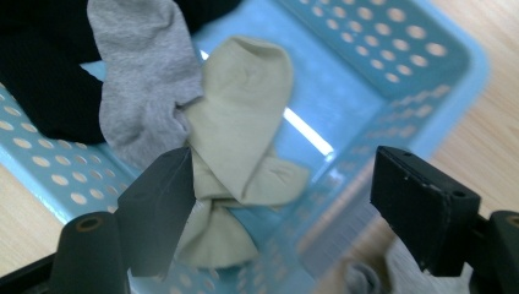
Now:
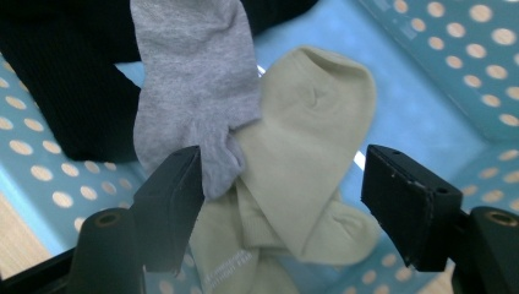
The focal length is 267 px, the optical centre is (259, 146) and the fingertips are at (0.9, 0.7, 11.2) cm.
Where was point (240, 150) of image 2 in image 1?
[186, 120]
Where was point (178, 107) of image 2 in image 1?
[135, 93]
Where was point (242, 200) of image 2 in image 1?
[195, 163]
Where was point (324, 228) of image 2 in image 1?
[262, 178]
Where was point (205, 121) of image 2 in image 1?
[157, 101]
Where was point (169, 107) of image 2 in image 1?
[128, 94]
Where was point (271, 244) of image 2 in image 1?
[219, 194]
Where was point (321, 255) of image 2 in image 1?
[259, 198]
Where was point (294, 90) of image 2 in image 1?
[229, 71]
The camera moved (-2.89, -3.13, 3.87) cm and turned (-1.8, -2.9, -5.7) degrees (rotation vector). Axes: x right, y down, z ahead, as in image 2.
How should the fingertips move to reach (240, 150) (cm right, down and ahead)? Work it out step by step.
Same point in image 1: (186, 120)
Lens distortion: small
With the camera's turn undone = (186, 120) rotated by (1.8, 2.9, 5.7) degrees = (203, 105)
Disparity in y = 105 - 150 = -45 px
Pixels from centre = 105 - 146 = -41 px
Depth = (focal length * move down - pixels from centre * move ahead) / disparity = (267 * (-3.13) - (-41) * 3.87) / (-45) = (-835.71 - (-158.67)) / (-45) = -677.04 / (-45) = 15.0 cm
Right of the camera = (x - centre x) * depth / focal length = (240 - 259) * 15.0 / 267 = -1.1 cm
Down from the camera = (y - centre y) * depth / focal length = (150 - 146) * 15.0 / 267 = 0.2 cm
Offset = (right, down, depth) - fingertips = (-1.1, 0.2, 15.0) - (0.9, 0.7, 11.2) = (-2.0, -0.5, 3.8) cm
Would closing now pinch that exact spot? no
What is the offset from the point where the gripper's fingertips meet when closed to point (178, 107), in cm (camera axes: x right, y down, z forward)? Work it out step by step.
Same point in image 1: (135, 93)
Lens distortion: small
With the camera's turn undone = (135, 93) rotated by (1.8, 2.9, 5.7) degrees = (156, 74)
Disparity in y = 74 - 107 = -33 px
Pixels from centre = 74 - 146 = -72 px
Depth = (focal length * move down - pixels from centre * move ahead) / disparity = (267 * (-3.13) - (-72) * 3.87) / (-33) = (-835.71 - (-278.64)) / (-33) = -557.07 / (-33) = 16.9 cm
Right of the camera = (x - centre x) * depth / focal length = (178 - 259) * 16.9 / 267 = -5.1 cm
Down from the camera = (y - centre y) * depth / focal length = (107 - 146) * 16.9 / 267 = -2.5 cm
Offset = (right, down, depth) - fingertips = (-5.1, -2.5, 16.9) - (0.9, 0.7, 11.2) = (-6.0, -3.2, 5.7) cm
Would closing now pinch that exact spot? no
